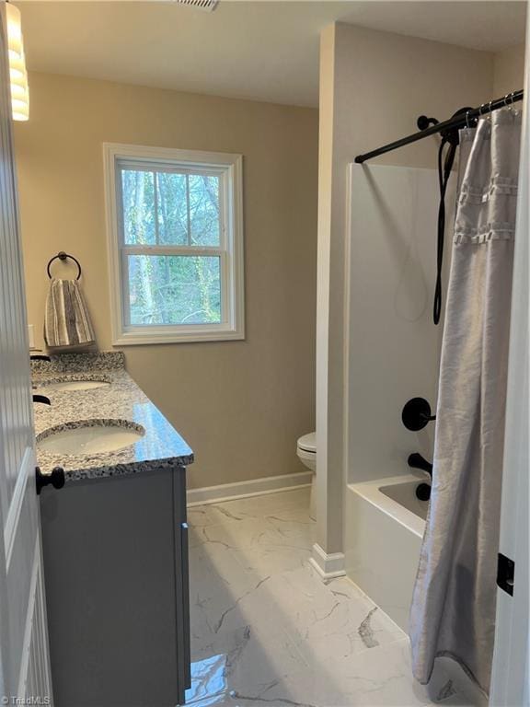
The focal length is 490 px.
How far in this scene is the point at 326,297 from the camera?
2.24 metres

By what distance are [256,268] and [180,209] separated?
0.58 meters

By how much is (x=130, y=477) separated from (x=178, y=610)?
458 mm

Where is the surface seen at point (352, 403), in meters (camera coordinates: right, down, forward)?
(0.41, 0.23, 2.27)

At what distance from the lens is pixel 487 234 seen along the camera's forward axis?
57.6 inches

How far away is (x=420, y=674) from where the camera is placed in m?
1.61

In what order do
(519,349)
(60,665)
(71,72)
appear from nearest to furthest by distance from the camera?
(519,349)
(60,665)
(71,72)

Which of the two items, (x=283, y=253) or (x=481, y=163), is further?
(x=283, y=253)

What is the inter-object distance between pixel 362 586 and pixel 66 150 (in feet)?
8.69

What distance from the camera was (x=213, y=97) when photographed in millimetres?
2867

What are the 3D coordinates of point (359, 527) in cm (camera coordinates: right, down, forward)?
(43, 79, 222)

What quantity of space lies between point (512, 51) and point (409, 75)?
0.57 m

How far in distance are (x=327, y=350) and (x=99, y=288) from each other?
1370 millimetres

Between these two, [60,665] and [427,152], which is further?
[427,152]

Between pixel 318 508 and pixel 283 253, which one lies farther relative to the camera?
pixel 283 253

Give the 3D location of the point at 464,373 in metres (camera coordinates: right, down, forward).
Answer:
(0.63, 0.06, 1.55)

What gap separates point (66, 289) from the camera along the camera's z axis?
262 centimetres

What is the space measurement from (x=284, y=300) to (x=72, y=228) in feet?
4.36

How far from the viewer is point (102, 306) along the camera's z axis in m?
2.78

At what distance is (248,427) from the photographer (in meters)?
3.19

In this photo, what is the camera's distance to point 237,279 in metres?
3.04

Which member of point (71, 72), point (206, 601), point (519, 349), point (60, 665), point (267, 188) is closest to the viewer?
point (519, 349)

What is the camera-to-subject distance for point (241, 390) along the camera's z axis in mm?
3146
